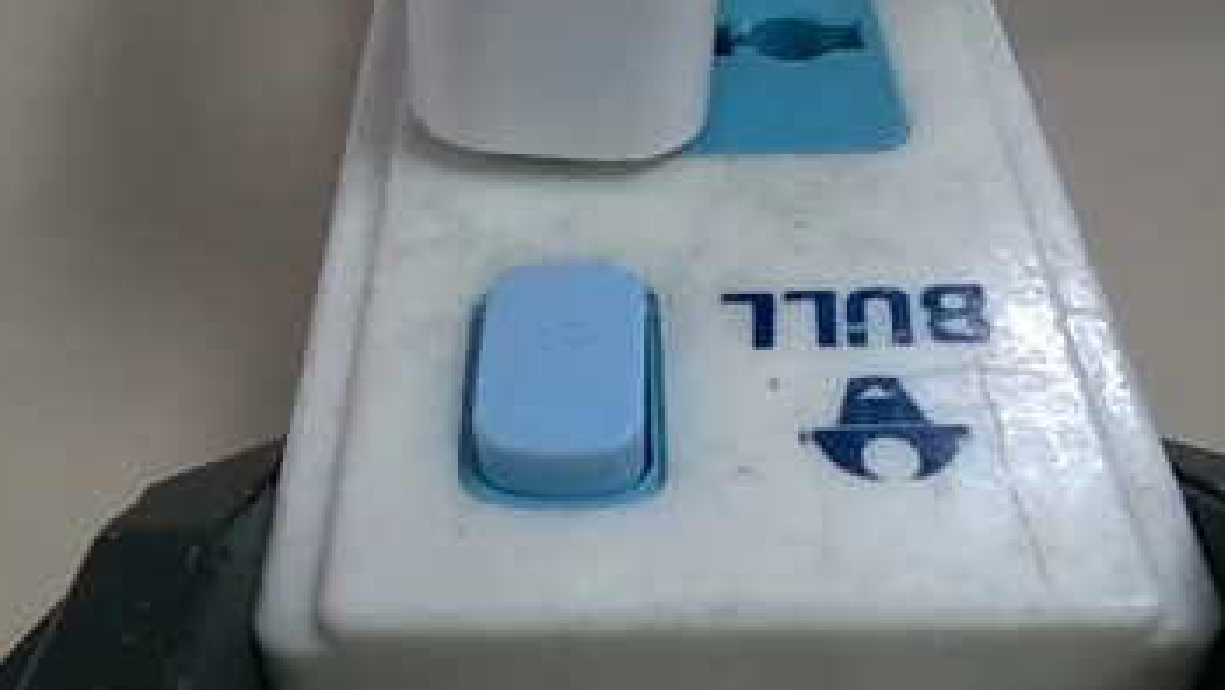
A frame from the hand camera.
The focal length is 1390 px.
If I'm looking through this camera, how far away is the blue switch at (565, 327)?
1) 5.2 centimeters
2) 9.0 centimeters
2

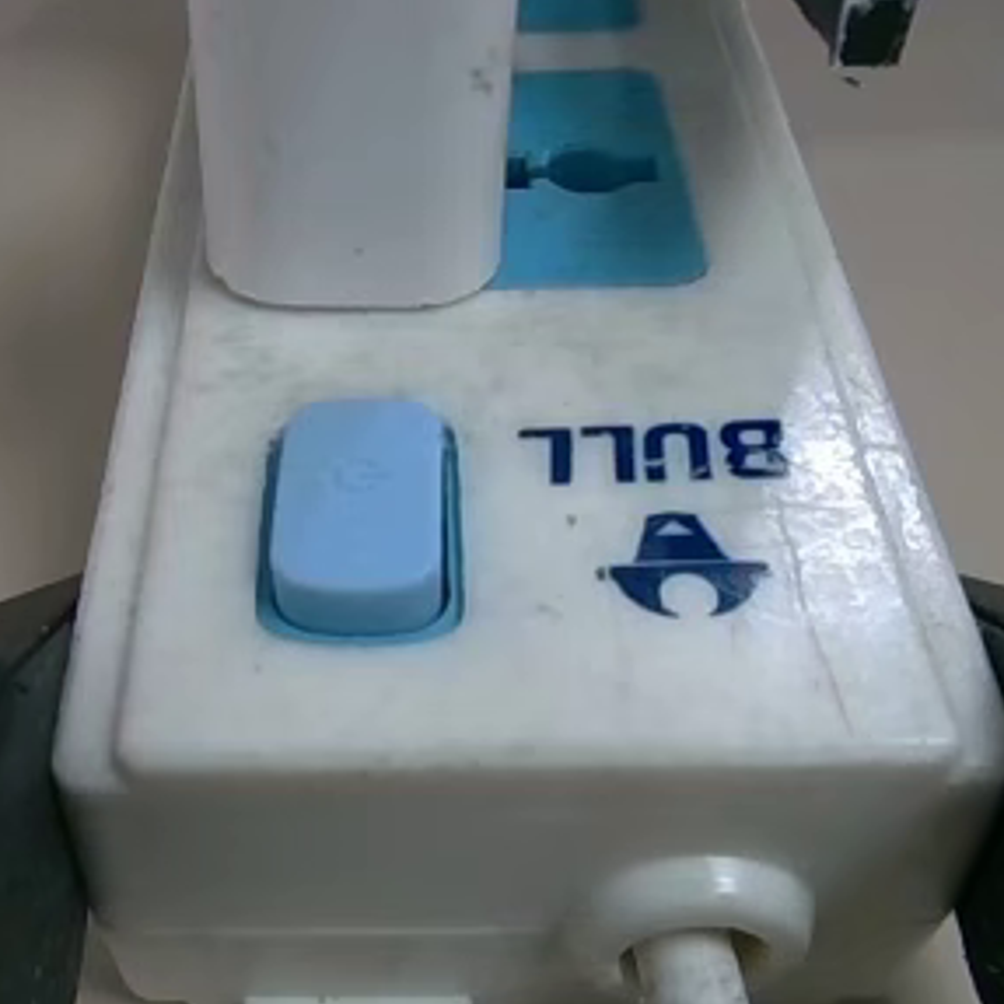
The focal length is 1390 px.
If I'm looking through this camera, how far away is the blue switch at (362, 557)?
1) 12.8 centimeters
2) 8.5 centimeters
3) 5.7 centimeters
2

